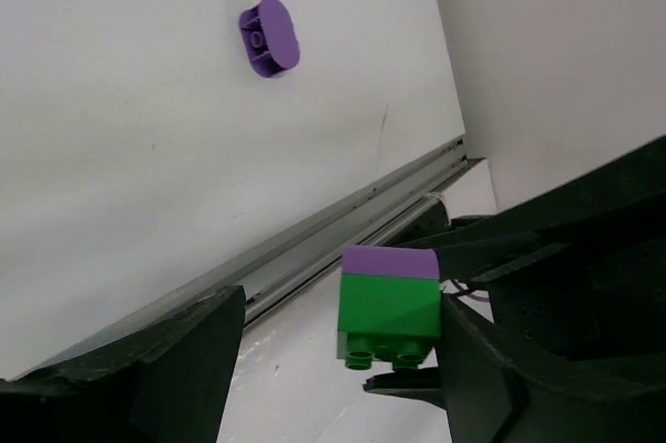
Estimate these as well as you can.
If I tell you to grab whichever is farther left in the image, which do you take, the green lego at (388, 314) or the purple lego at (270, 41)?
Answer:
The purple lego
If crop_x is updated from the green lego at (388, 314)'s center x to the purple lego at (270, 41)'s center x, does the crop move toward the left or right?
Answer:
Left
In a Cartesian frame with y pointing up over the image, would subtracting the y of the purple lego at (270, 41) from the y of the green lego at (388, 314) give a negative or positive number?
Answer:
Negative
